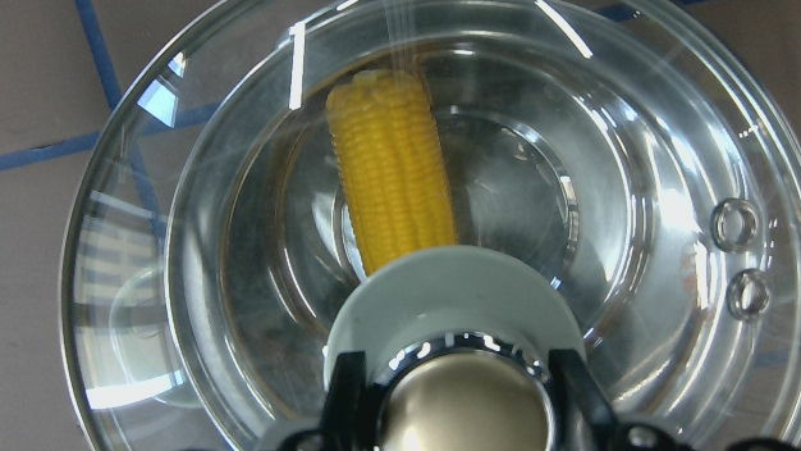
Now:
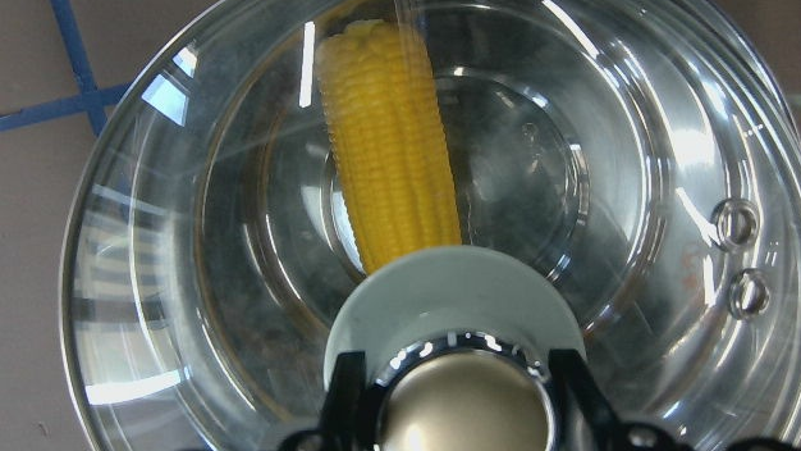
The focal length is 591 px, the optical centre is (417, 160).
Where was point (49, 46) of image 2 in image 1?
[87, 84]
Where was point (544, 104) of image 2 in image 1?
[535, 140]
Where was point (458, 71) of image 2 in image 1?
[456, 110]
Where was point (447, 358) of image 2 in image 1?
moved
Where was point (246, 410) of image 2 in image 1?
[265, 420]
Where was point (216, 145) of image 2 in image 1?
[238, 187]
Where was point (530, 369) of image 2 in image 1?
moved
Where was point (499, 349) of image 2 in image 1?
moved
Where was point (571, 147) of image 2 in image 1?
[561, 179]
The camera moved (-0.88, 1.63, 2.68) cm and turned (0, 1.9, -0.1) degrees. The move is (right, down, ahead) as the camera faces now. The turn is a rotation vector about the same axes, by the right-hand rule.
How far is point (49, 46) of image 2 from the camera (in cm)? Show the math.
In image 1: (87, 84)
Lens distortion: small
Corrected for the turn = (87, 84) rotated by (0, -1.9, 0.1) degrees = (61, 82)
Parallax in y = 82 − 46 = 36 px
Pixels from centre = 82 − 160 = -78 px
Depth = (focal length × move down − pixels from centre × move ahead) ÷ parallax = (591 × 1.63 − (-78) × 2.68) ÷ 36 = (963.33 − (-209.04)) ÷ 36 = 1172.37 ÷ 36 = 32.6 cm
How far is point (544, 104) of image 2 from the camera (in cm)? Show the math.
In image 1: (535, 140)
Lens distortion: small
Corrected for the turn = (535, 140) rotated by (0, -1.9, 0.1) degrees = (515, 140)
Parallax in y = 140 − 104 = 36 px
Pixels from centre = 140 − 160 = -20 px
Depth = (focal length × move down − pixels from centre × move ahead) ÷ parallax = (591 × 1.63 − (-20) × 2.68) ÷ 36 = (963.33 − (-53.6)) ÷ 36 = 1016.93 ÷ 36 = 28.2 cm
